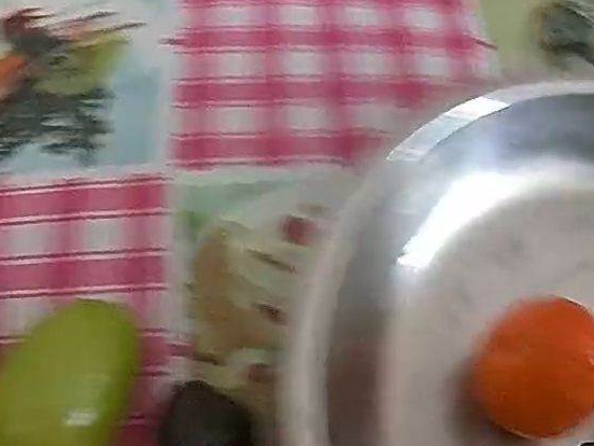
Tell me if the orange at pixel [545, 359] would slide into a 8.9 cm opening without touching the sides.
Yep
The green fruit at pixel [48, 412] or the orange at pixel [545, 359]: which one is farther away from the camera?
The orange
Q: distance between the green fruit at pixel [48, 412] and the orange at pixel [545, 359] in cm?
12.6 cm
